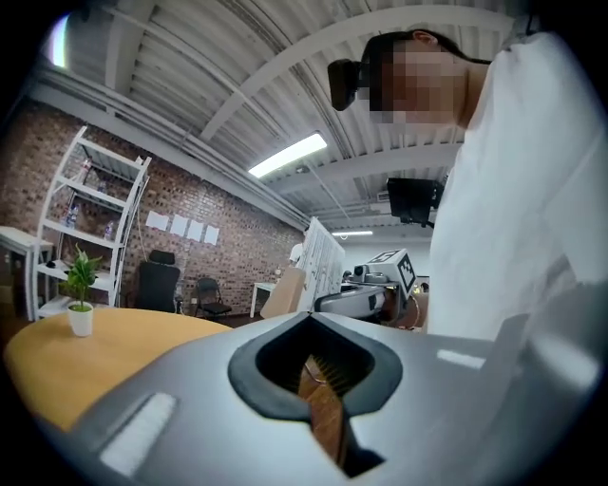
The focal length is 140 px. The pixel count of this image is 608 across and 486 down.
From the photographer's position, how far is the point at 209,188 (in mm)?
2292

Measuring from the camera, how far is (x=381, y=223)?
4.289m

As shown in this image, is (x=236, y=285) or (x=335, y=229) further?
(x=335, y=229)

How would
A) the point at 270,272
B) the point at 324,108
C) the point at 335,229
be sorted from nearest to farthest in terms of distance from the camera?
the point at 324,108, the point at 270,272, the point at 335,229

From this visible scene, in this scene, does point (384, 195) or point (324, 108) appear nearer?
point (324, 108)

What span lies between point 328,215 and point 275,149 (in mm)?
2551

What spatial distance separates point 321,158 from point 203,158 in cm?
206.2

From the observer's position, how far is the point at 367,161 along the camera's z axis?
2194 millimetres

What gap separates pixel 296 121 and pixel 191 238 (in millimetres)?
2495

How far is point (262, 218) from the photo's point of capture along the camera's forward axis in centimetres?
335.2

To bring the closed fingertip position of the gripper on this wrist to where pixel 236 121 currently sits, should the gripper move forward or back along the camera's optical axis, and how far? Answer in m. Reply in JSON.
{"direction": "forward", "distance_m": 1.554}

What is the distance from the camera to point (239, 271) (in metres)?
2.795

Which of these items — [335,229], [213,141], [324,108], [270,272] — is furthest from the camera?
[335,229]

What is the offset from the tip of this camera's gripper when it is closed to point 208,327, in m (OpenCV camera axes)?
(-0.564, 0.431, 0.541)

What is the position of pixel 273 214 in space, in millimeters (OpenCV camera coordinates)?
(-837, -692, 3487)

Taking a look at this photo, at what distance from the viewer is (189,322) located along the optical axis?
62.3 centimetres

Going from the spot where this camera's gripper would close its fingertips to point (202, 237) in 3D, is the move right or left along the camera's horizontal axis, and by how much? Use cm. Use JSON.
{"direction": "left", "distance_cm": 182.9}

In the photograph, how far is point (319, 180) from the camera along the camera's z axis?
2598mm

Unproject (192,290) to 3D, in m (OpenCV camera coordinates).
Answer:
(-1.926, 0.831, 1.979)

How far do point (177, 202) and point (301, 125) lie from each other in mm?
2308

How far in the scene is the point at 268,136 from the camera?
195.2cm

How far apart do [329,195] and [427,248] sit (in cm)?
341.6

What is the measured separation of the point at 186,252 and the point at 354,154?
10.955ft

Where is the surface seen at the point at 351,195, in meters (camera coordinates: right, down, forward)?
(1.077, -1.141, 3.327)

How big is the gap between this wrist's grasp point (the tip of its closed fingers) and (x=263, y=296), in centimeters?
331.7

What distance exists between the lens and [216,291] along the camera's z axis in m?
2.229

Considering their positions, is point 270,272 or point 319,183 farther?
point 270,272
